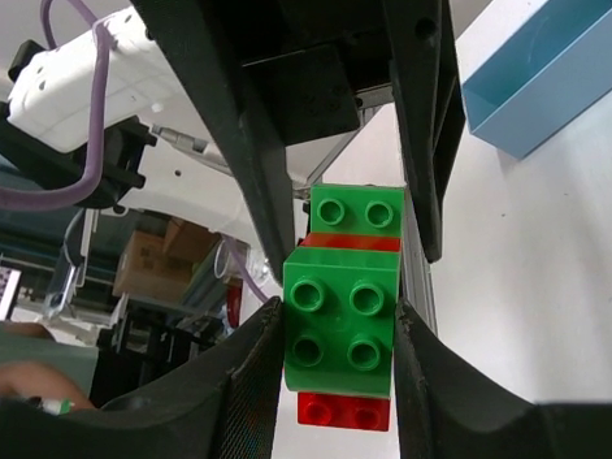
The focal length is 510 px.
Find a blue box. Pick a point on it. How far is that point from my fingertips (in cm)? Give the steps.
Where the fingertips would meet: pixel (341, 306), depth ~ 14.9 cm
Blue box: pixel (586, 39), depth ~ 41.1 cm
Forward = object depth - fingertip depth = 41.1 - 14.9 = 26.2 cm
Right of the fingertips ~ 18.8 cm
Down from the fingertips ~ -18.7 cm
Distance = sqrt(forward**2 + right**2 + down**2) = sqrt(26.2**2 + 18.8**2 + (-18.7)**2) = 37.3 cm
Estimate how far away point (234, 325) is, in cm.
309.5
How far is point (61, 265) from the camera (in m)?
3.062
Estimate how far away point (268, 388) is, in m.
0.113
